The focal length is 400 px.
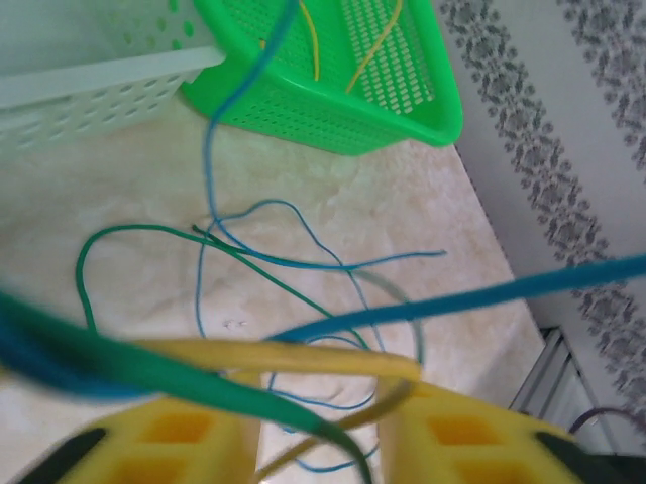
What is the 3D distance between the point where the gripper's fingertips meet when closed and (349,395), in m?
0.220

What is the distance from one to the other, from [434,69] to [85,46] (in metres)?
0.287

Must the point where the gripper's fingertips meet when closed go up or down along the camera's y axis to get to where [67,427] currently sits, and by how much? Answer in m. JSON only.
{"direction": "down", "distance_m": 0.050}

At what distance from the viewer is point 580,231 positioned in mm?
555

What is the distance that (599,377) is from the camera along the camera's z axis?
0.582 meters

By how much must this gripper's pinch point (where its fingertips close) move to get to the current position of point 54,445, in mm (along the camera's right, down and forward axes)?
(-119, 56, 84)

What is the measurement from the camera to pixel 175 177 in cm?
26.1

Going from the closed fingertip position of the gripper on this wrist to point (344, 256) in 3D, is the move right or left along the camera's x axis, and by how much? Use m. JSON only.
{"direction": "right", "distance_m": 0.024}

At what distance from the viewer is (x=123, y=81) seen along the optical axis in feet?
0.545

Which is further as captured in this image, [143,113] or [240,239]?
[240,239]

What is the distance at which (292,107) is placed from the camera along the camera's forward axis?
26.7cm

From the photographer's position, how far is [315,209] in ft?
1.112

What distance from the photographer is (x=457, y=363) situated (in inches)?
15.78

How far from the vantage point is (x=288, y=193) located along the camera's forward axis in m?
0.324

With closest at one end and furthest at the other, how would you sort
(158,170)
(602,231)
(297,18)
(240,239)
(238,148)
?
(158,170) → (240,239) → (238,148) → (297,18) → (602,231)

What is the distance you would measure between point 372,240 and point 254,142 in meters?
0.141

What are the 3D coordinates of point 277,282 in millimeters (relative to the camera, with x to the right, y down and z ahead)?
(-28, 27, 288)

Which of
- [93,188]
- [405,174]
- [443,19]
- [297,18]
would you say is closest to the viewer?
[93,188]

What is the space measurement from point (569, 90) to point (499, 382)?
1.296 feet

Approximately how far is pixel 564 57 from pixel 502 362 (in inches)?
16.00

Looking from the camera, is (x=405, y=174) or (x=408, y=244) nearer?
(x=408, y=244)

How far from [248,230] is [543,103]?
0.488m

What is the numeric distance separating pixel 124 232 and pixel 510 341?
1.493ft

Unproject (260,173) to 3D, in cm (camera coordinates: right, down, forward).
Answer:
(-4.3, -5.6, 31.1)

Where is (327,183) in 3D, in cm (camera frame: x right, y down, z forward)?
(1.0, -5.6, 36.0)

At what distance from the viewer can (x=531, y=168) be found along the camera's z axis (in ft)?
1.897

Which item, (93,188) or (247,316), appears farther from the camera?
(247,316)
